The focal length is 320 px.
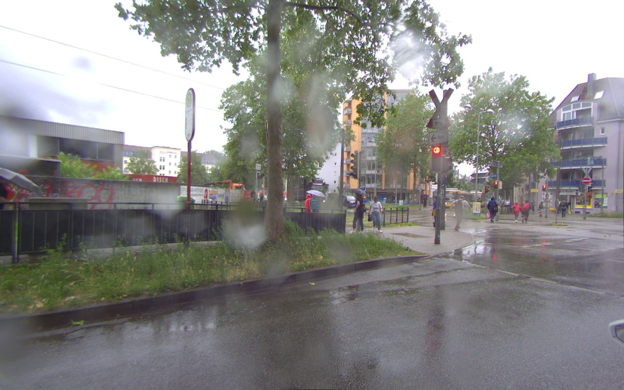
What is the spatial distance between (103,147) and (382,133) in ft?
130

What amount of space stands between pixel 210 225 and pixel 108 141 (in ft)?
59.0

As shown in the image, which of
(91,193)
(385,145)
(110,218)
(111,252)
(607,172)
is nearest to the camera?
(111,252)

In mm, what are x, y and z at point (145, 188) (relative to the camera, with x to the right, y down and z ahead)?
(-9242, -488, 17485)

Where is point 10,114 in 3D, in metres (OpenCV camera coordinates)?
(-16.19, -4.26, 17.07)

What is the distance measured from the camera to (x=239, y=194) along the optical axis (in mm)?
37617

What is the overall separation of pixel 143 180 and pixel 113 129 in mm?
5792

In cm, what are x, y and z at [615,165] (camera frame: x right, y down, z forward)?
(3911, -395, 4163)

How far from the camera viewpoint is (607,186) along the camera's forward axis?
4203 cm

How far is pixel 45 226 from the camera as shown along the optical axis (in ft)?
18.4

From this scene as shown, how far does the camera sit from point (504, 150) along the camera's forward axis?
136 ft

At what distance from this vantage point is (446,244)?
993 cm

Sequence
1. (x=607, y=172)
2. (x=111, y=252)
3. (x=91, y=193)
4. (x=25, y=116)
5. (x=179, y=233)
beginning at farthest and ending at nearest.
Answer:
(x=607, y=172), (x=25, y=116), (x=91, y=193), (x=179, y=233), (x=111, y=252)

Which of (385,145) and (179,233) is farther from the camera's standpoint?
(385,145)

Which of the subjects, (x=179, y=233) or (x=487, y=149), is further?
(x=487, y=149)

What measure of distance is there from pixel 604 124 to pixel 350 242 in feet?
169

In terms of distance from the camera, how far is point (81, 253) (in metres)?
5.07

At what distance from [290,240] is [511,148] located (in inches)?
1402

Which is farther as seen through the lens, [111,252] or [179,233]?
[179,233]

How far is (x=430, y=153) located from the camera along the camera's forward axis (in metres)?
10.7

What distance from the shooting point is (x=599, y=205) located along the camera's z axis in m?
42.7

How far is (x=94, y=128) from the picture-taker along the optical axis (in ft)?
64.9

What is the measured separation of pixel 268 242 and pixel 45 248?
13.0ft
